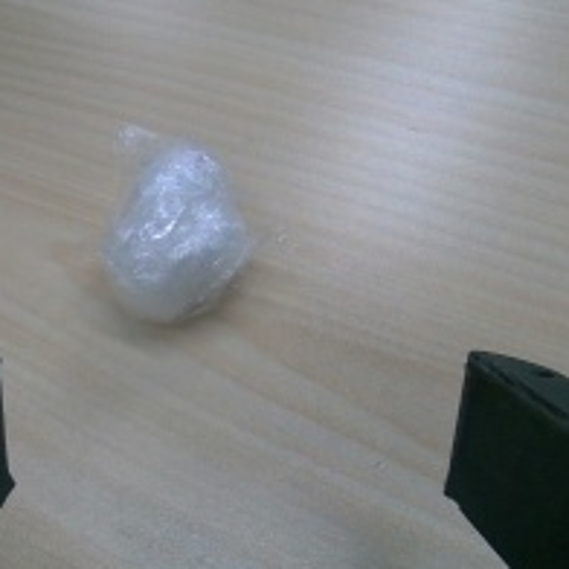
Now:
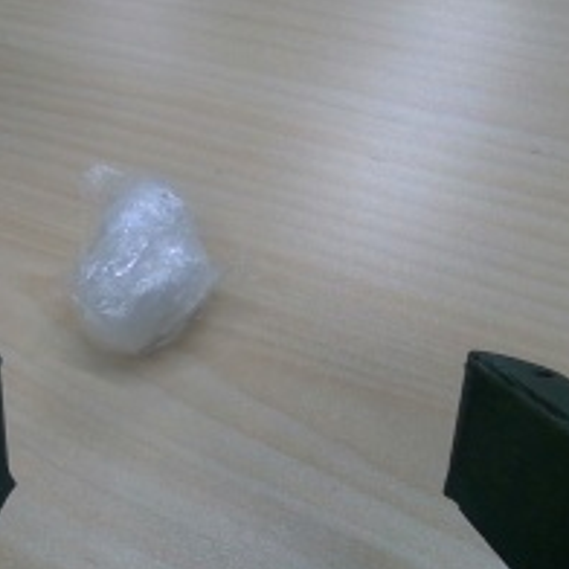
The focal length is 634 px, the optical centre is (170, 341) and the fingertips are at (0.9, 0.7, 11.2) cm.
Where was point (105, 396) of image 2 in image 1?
[138, 365]
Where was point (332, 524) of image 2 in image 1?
[375, 500]
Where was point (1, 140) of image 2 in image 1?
[24, 103]
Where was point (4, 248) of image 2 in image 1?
[30, 213]
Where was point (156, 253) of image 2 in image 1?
[193, 217]
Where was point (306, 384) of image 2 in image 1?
[345, 357]
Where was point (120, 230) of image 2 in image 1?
[155, 193]
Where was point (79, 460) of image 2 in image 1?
[111, 430]
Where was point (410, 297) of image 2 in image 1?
[451, 269]
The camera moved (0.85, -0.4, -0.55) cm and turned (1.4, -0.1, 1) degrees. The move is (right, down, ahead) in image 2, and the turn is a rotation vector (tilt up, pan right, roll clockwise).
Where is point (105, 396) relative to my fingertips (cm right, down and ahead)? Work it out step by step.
In image 1: (138, 365)
Lens distortion: small
Without the rotation = (138, 365) rotated by (-1.4, 0.1, -1) degrees = (140, 381)
Disparity in x = 140 - 105 = 35 px
Pixels from centre = 140 - 170 = -30 px
Depth = (focal length * move right - pixels from centre * move ahead) / disparity = (634 * 0.85 - (-30) * (-0.55)) / 35 = (538.9 - 16.5) / 35 = 522.4 / 35 = 14.9 cm
Right of the camera = (x - centre x) * depth / focal length = (105 - 170) * 14.9 / 634 = -1.5 cm
Down from the camera = (y - centre y) * depth / focal length = (396 - 341) * 14.9 / 634 = 1.3 cm
From the fingertips = (right, down, depth) - fingertips = (-1.5, 1.3, 14.9) - (0.9, 0.7, 11.2) = (-2.4, 0.6, 3.7) cm
Would closing now pinch that exact spot? no
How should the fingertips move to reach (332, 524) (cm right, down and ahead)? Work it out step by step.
In image 1: (375, 500)
Lens distortion: small
Without the rotation = (375, 500) rotated by (-1.4, 0.1, -1) degrees = (380, 513)
Disparity in x = 380 - 332 = 48 px
Pixels from centre = 380 - 170 = 210 px
Depth = (focal length * move right - pixels from centre * move ahead) / disparity = (634 * 0.85 - 210 * (-0.55)) / 48 = (538.9 - (-115.5)) / 48 = 654.4 / 48 = 13.6 cm
Right of the camera = (x - centre x) * depth / focal length = (332 - 170) * 13.6 / 634 = 3.5 cm
Down from the camera = (y - centre y) * depth / focal length = (524 - 341) * 13.6 / 634 = 3.9 cm
From the fingertips = (right, down, depth) - fingertips = (3.5, 3.9, 13.6) - (0.9, 0.7, 11.2) = (2.6, 3.2, 2.4) cm
Would closing now pinch that exact spot? no
